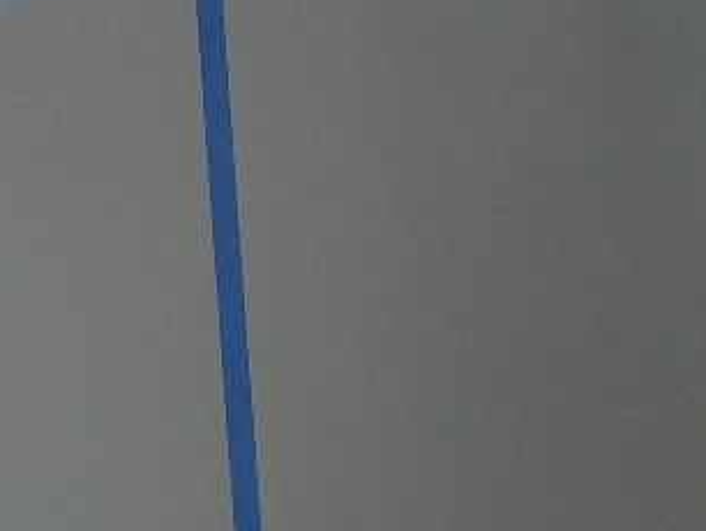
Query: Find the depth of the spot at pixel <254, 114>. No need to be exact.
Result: 39 cm
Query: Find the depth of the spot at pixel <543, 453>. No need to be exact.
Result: 40 cm
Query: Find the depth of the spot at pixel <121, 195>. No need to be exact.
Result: 39 cm
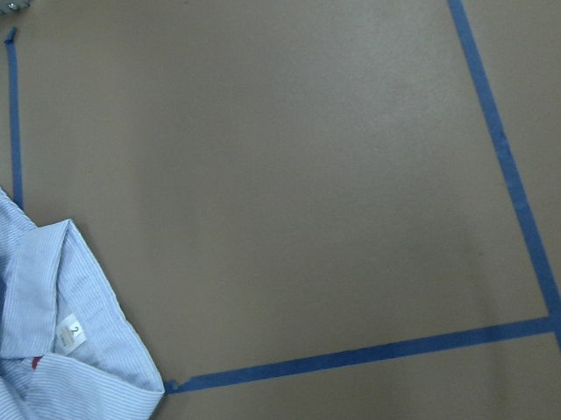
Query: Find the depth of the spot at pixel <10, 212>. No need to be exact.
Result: 36 cm
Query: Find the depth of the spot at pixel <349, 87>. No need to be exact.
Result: 32 cm
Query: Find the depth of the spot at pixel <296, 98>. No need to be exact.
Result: 32 cm
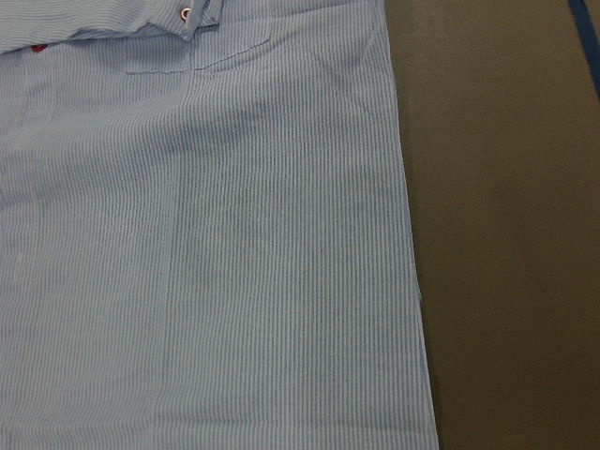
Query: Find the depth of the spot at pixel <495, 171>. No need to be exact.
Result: 26 cm
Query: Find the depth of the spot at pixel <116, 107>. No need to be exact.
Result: 32 cm
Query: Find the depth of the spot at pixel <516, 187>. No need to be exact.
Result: 25 cm
